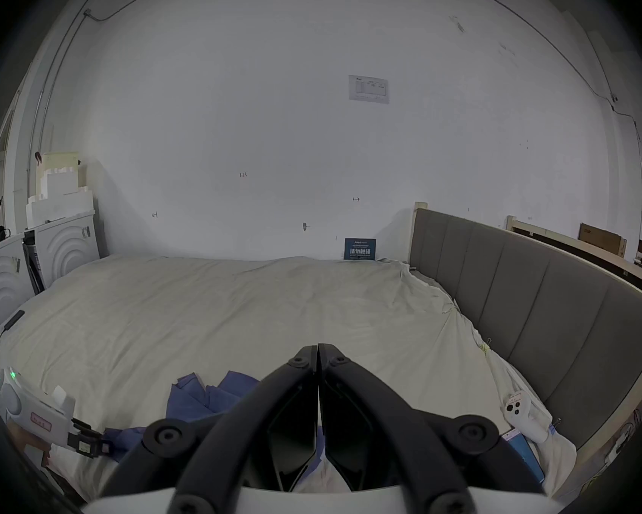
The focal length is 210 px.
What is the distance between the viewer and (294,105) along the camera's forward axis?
94.6 cm

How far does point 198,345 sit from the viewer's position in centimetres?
46.5

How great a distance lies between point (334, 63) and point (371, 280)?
116.6cm

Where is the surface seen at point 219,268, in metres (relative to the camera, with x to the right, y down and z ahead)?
(-0.494, 0.056, 0.974)

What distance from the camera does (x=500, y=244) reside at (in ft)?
1.465

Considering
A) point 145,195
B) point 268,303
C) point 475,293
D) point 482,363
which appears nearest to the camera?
point 482,363

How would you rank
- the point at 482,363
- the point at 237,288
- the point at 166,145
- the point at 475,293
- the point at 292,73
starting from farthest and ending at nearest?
the point at 166,145
the point at 292,73
the point at 237,288
the point at 475,293
the point at 482,363

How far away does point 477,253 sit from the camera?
545 mm

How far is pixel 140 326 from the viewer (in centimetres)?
47.6

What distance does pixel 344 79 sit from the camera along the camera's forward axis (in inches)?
35.40

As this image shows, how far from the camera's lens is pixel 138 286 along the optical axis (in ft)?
2.317

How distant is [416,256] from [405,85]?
978 mm

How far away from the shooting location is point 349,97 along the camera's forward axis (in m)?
0.935

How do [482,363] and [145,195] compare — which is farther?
[145,195]

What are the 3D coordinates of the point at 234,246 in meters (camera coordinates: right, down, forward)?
(-0.499, -0.062, 1.169)

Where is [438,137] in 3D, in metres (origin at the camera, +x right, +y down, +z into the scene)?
(0.679, -0.687, 1.000)

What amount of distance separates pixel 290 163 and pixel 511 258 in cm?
103.5

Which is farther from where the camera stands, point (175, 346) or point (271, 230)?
point (271, 230)

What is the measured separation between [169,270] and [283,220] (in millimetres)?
662

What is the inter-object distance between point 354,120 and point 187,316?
1.156 meters

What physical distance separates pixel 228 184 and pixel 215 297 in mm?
665

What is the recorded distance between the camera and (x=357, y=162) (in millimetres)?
1050
